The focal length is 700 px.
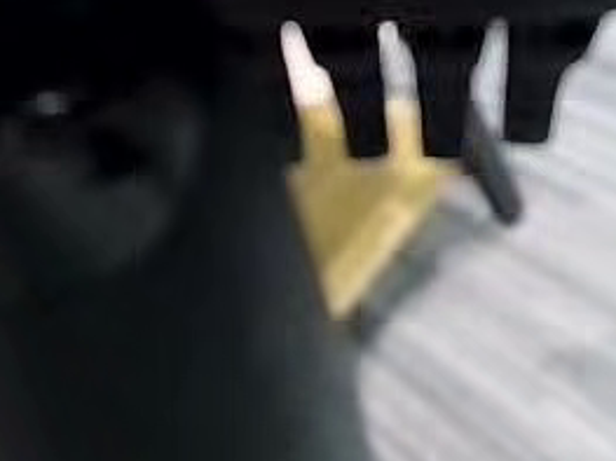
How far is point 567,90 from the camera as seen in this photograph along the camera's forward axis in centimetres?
67.4

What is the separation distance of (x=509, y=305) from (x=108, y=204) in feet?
1.88

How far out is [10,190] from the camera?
0.07 m

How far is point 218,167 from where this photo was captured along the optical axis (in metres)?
0.08

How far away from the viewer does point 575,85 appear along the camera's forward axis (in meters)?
0.67

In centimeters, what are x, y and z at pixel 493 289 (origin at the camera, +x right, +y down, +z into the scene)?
(16.5, 5.2, 62.5)

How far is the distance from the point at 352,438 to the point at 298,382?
2.2 cm

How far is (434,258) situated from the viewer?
2.204ft

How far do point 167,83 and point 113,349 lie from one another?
30 millimetres

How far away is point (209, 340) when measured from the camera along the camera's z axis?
0.09 meters

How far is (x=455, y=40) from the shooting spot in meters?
0.10

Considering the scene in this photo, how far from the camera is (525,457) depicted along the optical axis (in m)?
0.55

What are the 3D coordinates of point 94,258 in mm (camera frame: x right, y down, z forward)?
(-21, 2, 77)

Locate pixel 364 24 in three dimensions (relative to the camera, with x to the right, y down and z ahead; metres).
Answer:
(0.006, -0.021, 0.071)

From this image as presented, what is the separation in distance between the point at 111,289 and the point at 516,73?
0.249 feet

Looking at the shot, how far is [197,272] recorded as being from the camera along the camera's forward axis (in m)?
0.08
